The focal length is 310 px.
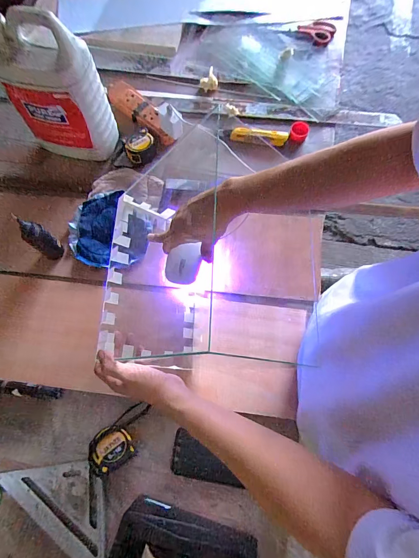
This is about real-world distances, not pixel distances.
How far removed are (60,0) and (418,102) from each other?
184.9 centimetres

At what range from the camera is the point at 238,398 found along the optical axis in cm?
53.7

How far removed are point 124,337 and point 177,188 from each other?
1.104 ft

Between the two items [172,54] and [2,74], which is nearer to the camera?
[2,74]

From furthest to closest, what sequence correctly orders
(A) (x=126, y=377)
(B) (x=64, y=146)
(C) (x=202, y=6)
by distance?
(C) (x=202, y=6) > (B) (x=64, y=146) > (A) (x=126, y=377)

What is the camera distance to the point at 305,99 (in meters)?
0.75

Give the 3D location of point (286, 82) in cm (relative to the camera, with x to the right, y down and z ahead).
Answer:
(18.2, -46.6, 75.3)

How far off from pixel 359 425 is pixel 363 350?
0.262 feet

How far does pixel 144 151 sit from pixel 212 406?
0.55m

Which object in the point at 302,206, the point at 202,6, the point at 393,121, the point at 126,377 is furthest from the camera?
the point at 202,6

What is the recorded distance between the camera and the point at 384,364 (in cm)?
28.3

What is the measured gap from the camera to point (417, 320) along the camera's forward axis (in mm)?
256

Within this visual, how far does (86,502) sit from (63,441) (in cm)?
10.6

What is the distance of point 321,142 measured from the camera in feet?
2.35

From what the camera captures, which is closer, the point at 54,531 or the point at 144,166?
the point at 54,531

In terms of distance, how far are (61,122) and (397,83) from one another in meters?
2.00

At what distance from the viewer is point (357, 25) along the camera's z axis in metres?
2.05

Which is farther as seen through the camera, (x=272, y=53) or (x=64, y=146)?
(x=272, y=53)

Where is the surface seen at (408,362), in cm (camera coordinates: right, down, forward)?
(16.9, 7.1, 25.8)

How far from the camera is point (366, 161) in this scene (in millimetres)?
374

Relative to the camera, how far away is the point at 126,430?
0.51 meters

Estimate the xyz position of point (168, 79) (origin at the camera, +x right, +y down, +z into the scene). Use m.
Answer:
(-0.105, -0.504, 0.800)

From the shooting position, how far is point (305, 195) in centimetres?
41.8
